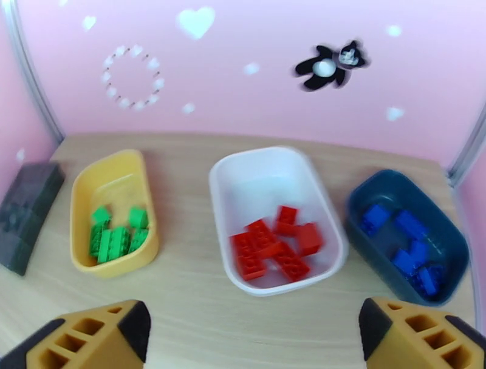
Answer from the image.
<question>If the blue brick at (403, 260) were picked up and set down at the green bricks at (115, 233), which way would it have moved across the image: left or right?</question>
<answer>left</answer>
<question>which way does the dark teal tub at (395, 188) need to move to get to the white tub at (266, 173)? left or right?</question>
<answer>left</answer>
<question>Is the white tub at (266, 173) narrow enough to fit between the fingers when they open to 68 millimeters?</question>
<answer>No.</answer>
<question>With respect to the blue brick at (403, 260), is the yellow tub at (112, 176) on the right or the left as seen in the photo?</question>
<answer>left</answer>
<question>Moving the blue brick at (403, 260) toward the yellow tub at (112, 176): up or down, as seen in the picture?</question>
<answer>up</answer>
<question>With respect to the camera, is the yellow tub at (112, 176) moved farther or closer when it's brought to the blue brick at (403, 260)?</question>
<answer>closer</answer>
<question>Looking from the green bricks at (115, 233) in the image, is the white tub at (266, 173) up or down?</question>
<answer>up</answer>
